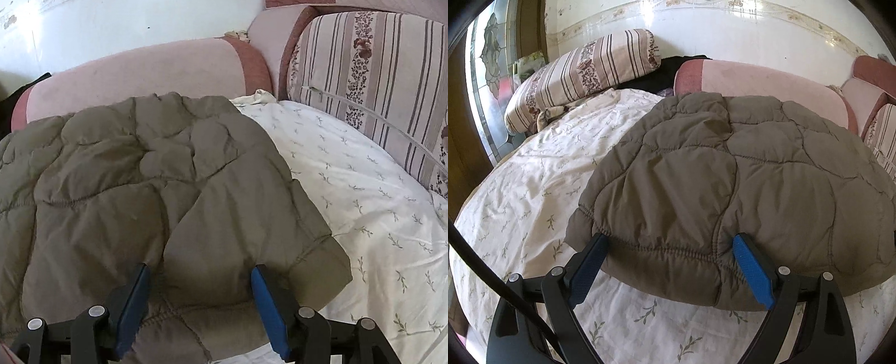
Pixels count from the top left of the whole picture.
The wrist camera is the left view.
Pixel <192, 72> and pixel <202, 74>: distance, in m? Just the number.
0.029

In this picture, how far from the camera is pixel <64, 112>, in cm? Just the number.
45.3

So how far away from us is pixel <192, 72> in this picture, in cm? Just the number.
54.7

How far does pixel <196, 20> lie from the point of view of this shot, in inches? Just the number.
27.4

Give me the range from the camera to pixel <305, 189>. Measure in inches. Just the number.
11.1

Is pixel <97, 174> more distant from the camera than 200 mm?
no

